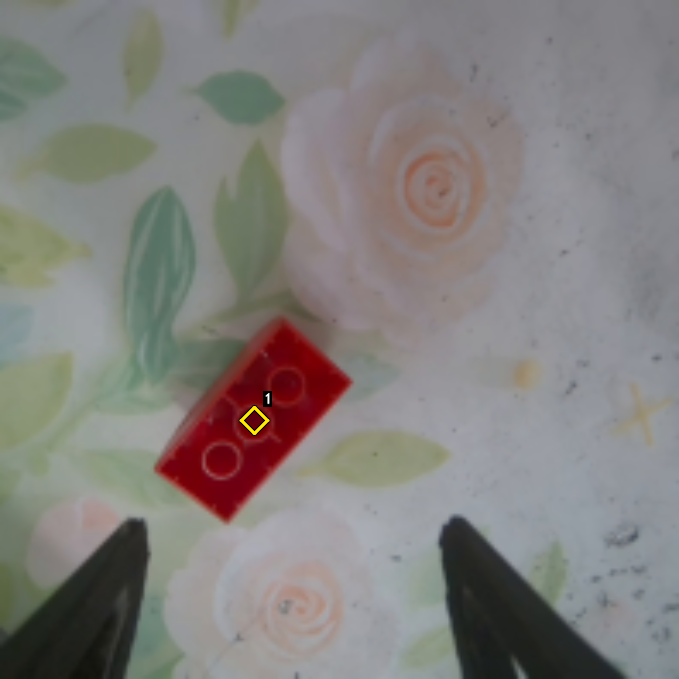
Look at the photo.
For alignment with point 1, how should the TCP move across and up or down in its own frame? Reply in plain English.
For a straight-on approach to point 1, shift the end effector 1.5 centimetres left and 0.7 centimetres up.

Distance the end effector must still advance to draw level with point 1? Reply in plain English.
Projected onto the approach axis, the distance from the fingertips to point 1 comes to 3.7 centimetres.

